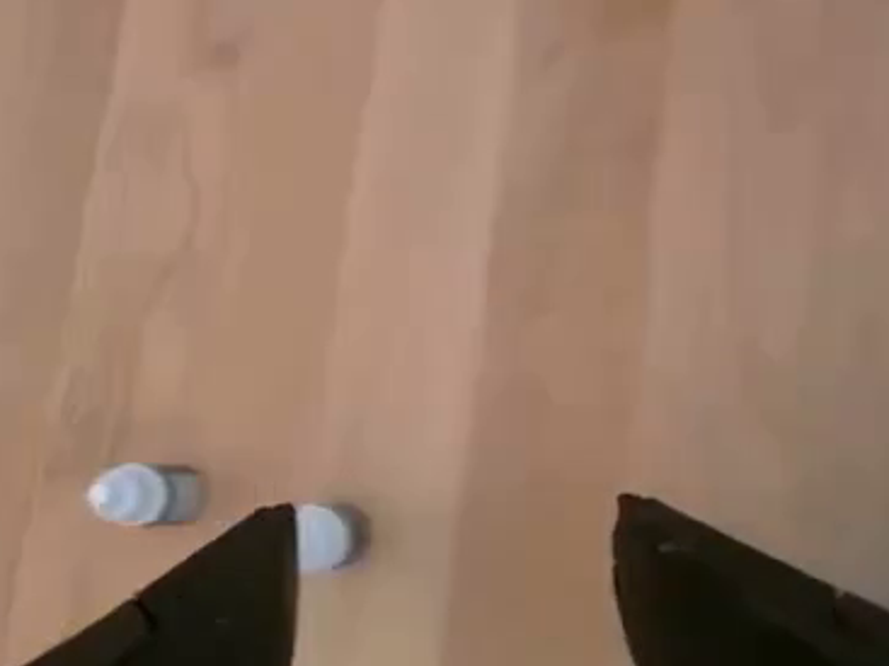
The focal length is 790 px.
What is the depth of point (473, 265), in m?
0.241
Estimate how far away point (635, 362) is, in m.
0.229
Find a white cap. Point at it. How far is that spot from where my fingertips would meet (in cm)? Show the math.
Where the fingertips would meet: pixel (449, 520), depth: about 11.0 cm
White cap: pixel (325, 529), depth: about 21.2 cm
Forward = object depth - fingertip depth = 21.2 - 11.0 = 10.2 cm
Right of the fingertips: about -2.4 cm
Down from the fingertips: about 2.0 cm
Straight-line distance = sqrt(forward^2 + right^2 + down^2) = sqrt(10.2^2 + (-2.4)^2 + 2.0^2) = 10.7 cm
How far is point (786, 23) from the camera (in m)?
0.236
